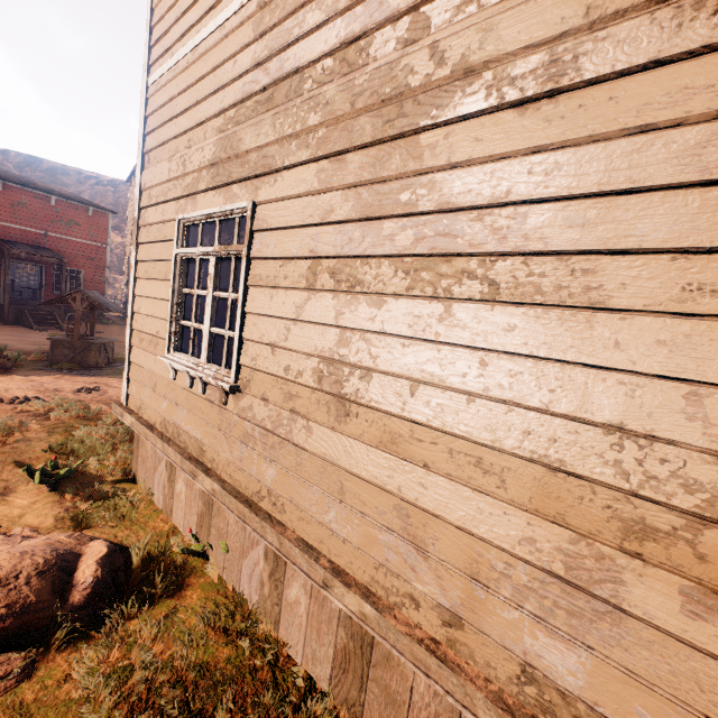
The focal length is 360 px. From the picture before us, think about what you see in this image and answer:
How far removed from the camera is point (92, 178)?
59312 mm

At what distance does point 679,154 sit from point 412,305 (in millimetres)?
1129

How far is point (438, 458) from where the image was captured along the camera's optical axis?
178 cm

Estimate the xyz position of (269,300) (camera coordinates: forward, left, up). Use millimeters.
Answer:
(2709, 673, 444)

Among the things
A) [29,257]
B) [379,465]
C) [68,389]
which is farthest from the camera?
[29,257]

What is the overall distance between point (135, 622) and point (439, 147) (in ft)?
12.8

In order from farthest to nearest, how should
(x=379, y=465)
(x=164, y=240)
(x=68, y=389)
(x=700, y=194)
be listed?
(x=68, y=389), (x=164, y=240), (x=379, y=465), (x=700, y=194)

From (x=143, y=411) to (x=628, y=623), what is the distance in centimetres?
476

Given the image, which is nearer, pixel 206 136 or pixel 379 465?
pixel 379 465

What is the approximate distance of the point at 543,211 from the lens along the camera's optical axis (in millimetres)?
1486

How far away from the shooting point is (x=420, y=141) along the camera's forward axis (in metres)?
1.87

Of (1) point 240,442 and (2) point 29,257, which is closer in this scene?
(1) point 240,442

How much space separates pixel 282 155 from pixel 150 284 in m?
2.58

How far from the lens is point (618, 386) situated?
1.32 meters

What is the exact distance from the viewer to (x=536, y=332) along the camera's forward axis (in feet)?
4.90

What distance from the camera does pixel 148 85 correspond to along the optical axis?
429cm

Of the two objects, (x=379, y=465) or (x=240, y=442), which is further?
(x=240, y=442)

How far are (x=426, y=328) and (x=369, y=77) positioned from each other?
1512 millimetres

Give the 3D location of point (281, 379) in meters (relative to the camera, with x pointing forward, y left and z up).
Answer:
(2.63, 0.57, -0.15)

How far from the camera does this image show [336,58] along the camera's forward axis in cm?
228

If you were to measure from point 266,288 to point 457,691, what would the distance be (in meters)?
2.60

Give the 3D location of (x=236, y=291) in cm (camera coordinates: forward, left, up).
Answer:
(564, 193, 107)

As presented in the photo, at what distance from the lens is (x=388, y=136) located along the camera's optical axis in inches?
78.1
